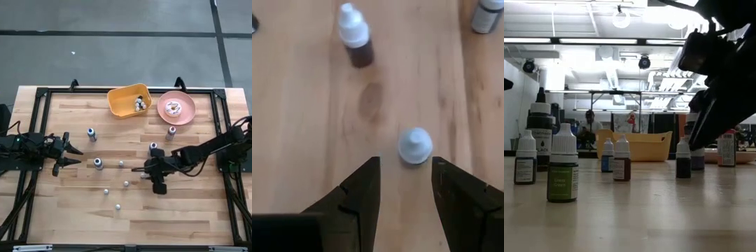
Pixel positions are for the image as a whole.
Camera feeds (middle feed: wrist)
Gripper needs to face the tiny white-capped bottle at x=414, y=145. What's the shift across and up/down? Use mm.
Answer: Right by 2mm and up by 11mm.
